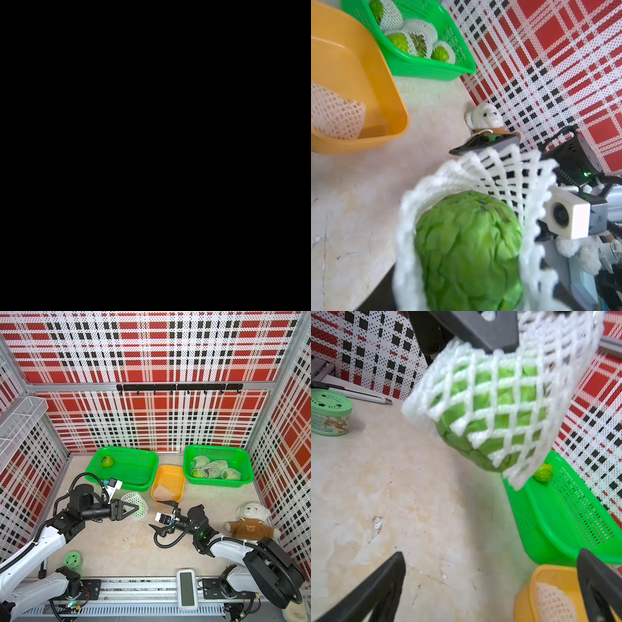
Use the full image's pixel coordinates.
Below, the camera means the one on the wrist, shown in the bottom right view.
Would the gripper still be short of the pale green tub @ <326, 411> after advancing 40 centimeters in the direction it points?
No.
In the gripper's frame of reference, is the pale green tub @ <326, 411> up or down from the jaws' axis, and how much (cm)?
2.9 centimeters up.
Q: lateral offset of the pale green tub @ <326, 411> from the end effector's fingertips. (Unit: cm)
27.7 centimeters to the left.
